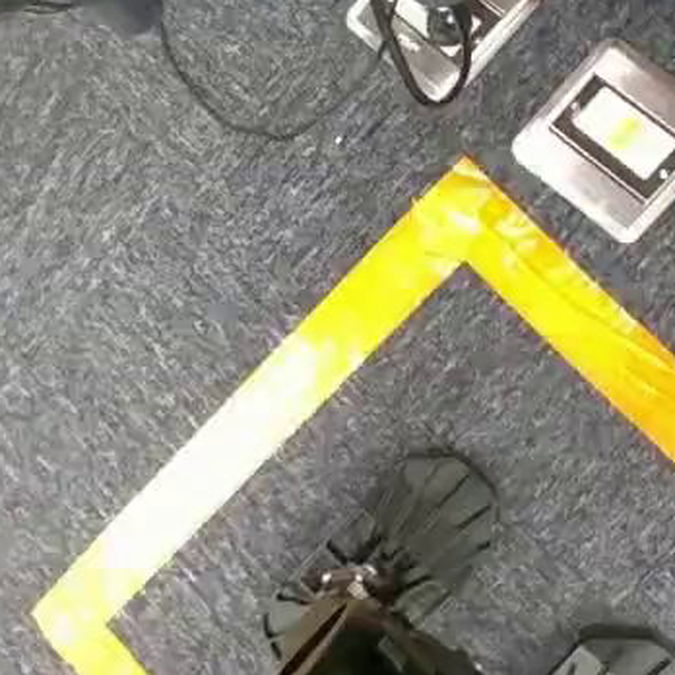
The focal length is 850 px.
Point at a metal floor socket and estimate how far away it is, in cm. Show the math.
Position in the image: (621, 140)
Edges: (572, 204), (670, 78)
Size in pixels = sqrt((670 - 572)^2 + (204 - 78)^2) = 160 px
Physical size: about 11.6 cm
Distance = focal length * physical size / size in pixels = 850 * 11.6 / 160 = 61.6 cm
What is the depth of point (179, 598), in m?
0.718
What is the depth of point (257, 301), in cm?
70.8
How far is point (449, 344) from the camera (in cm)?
67.1
